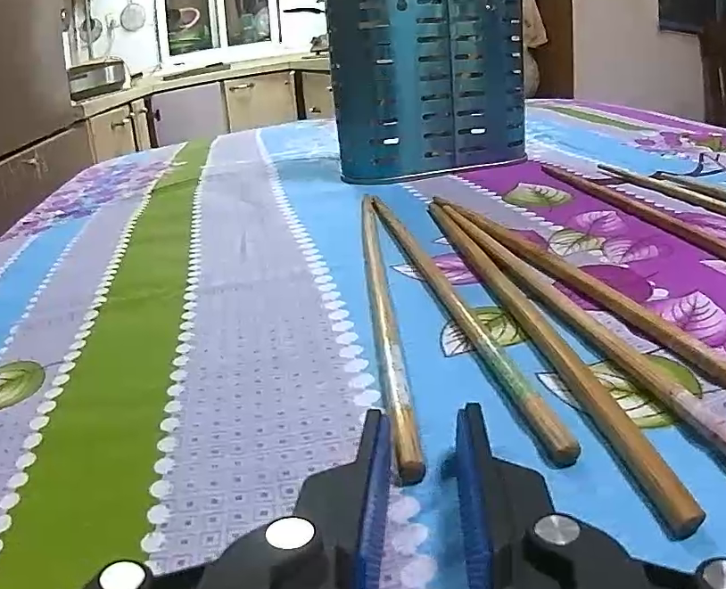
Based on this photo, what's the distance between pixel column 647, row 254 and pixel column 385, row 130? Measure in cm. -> It's about 20.4 centimeters.
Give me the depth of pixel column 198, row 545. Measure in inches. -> I'd say 4.3 inches.
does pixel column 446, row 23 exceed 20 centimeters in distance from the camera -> Yes.
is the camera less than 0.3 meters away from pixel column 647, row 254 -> Yes.
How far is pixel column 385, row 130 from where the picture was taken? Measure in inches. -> Depth: 14.3 inches.
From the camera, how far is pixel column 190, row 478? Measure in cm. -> Roughly 13.0 centimeters.
